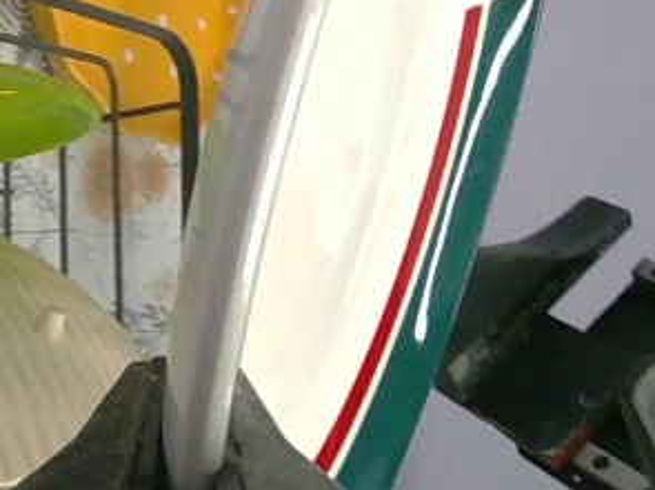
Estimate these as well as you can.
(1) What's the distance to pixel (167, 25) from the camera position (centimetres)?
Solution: The camera is 55.7 cm from pixel (167, 25).
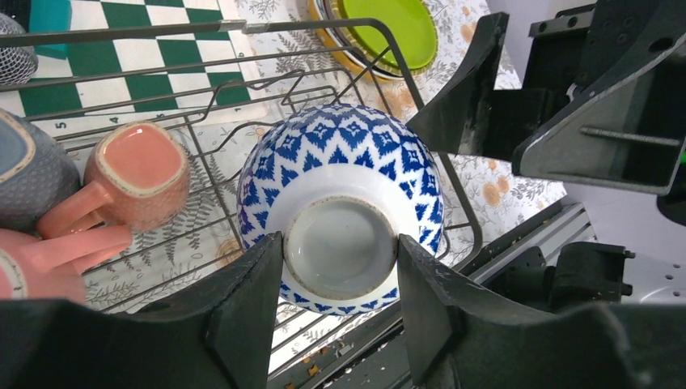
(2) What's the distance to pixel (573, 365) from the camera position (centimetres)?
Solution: The camera is 3.6 cm from pixel (573, 365).
